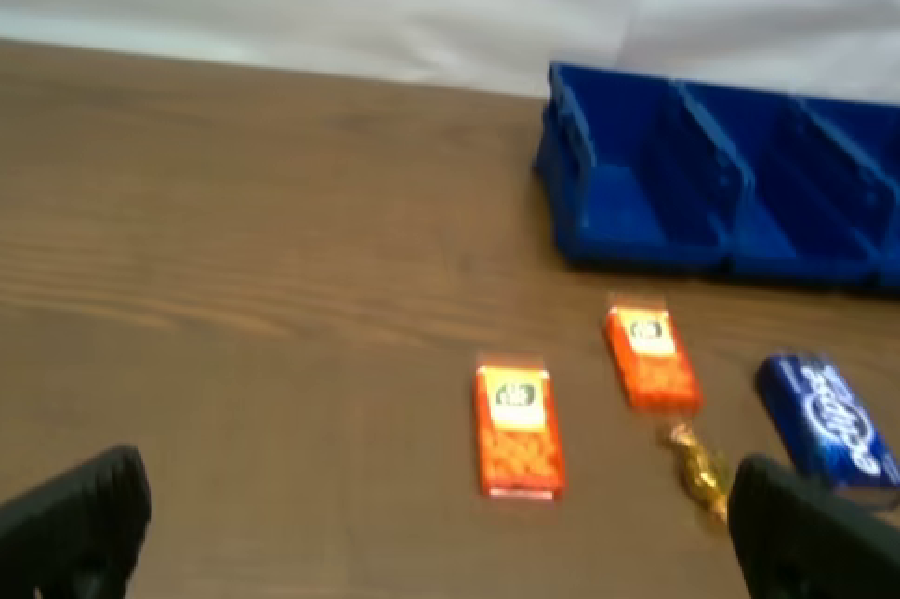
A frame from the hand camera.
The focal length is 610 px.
If arms enter from the left and right edges of the photo and the nearer arm always does the grasp, should the left arm take the gold candy at <701, 465>? -> no
If the gold candy at <701, 465> were slid left in the camera's view with the gripper held still, would the two get closer? -> yes
